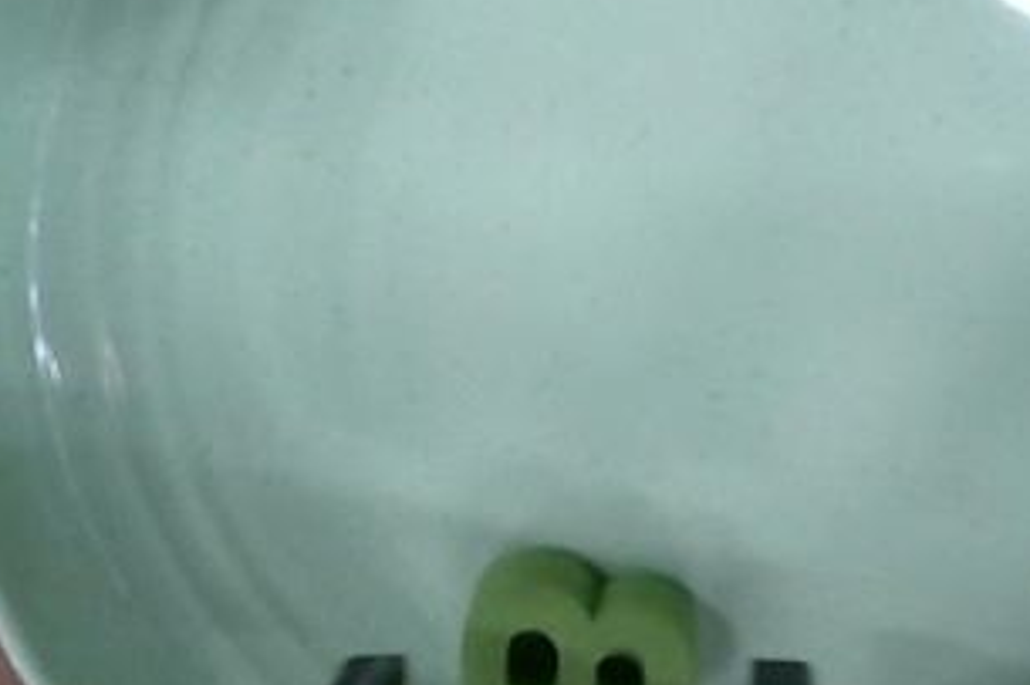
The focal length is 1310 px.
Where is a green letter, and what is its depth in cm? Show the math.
Position in the image: (582, 649)
Edges: (465, 635), (700, 658)
Apparent span = sqrt((700 - 465)^2 + (658 - 635)^2) = 236 px
Physical span: about 3.1 cm
Distance = focal length * physical span / apparent span = 1310 * 3.1 / 236 = 17.2 cm
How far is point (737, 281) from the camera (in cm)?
16.7
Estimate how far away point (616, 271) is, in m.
0.167
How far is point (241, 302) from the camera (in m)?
0.168
